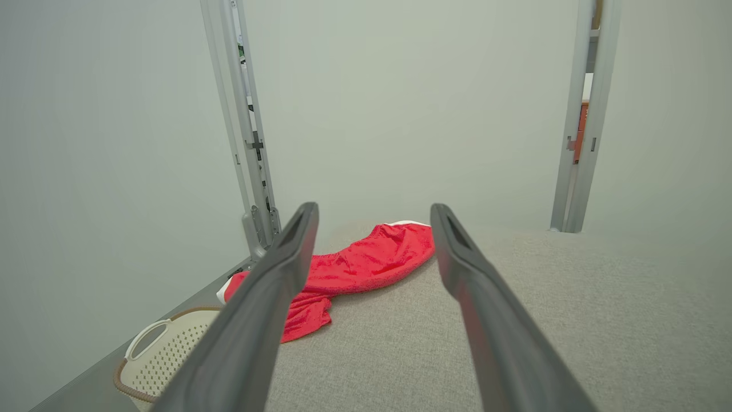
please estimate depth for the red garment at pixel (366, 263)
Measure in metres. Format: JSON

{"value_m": 0.415}

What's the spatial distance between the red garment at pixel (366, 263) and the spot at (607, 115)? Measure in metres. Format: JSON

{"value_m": 0.707}

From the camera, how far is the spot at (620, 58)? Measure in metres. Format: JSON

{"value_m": 0.620}

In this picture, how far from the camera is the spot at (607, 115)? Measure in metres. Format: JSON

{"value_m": 0.663}

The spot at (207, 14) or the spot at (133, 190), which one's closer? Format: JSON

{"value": "spot at (133, 190)"}

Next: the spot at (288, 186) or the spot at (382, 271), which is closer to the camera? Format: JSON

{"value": "spot at (382, 271)"}

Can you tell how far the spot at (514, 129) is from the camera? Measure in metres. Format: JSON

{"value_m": 0.758}

